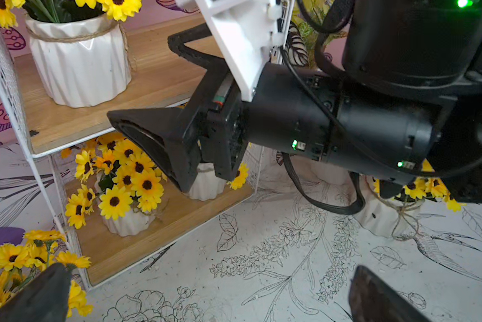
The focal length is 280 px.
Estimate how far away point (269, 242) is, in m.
0.452
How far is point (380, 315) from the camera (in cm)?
8.3
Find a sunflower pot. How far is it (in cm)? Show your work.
Pixel: (79, 51)
Edges: (74, 22), (86, 106)
Apparent size = √((86 − 74)² + (106 − 22)²) = 85 px
Real size ≈ 7.7 cm
Depth = focal length × real size / apparent size = 280 × 7.7 / 85 = 25.4 cm
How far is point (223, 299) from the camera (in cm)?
38.8
